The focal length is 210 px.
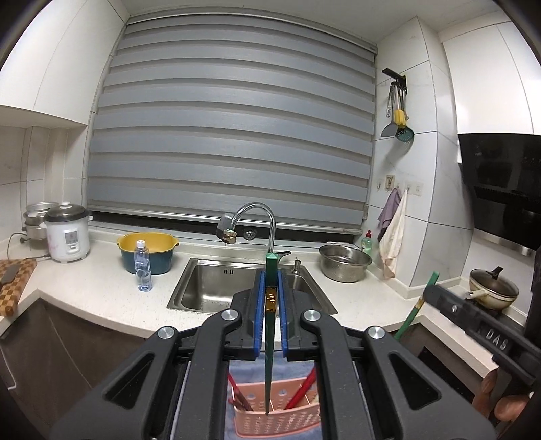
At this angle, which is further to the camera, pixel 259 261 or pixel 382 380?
pixel 259 261

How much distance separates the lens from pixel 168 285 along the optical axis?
68.0 cm

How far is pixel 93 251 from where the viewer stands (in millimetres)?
757

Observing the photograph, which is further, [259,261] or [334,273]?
[259,261]

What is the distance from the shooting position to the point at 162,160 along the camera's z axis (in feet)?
3.047

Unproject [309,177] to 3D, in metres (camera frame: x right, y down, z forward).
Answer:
(0.206, -0.226, 1.077)

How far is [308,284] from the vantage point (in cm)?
88.5

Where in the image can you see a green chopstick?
[271, 325]

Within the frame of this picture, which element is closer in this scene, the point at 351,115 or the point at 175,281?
the point at 175,281

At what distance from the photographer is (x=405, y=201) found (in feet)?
2.717

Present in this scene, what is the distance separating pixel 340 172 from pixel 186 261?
92.9 cm

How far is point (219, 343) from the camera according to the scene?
0.200 ft

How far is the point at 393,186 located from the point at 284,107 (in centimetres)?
70.1

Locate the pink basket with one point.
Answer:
(277,420)

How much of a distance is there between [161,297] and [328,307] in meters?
0.594

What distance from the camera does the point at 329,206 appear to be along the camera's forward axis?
1.129 m

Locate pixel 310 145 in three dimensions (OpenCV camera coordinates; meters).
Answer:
(0.211, -0.395, 1.044)

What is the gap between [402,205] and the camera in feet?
2.744

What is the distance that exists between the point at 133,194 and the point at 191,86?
0.647 m
